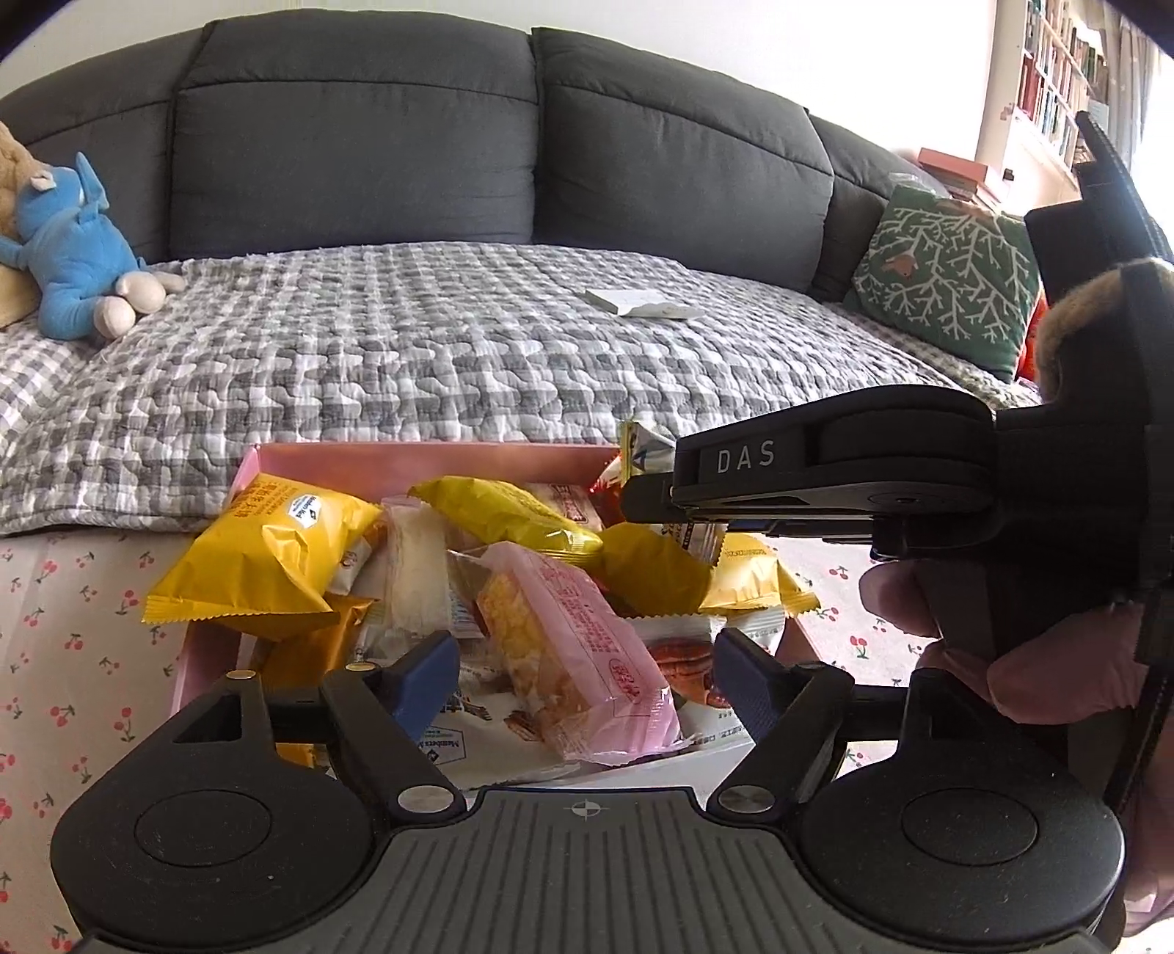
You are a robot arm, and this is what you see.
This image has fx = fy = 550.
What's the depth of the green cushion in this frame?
79.4 centimeters
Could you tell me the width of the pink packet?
4.3 centimeters
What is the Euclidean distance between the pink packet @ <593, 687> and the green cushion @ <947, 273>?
105.1 centimeters
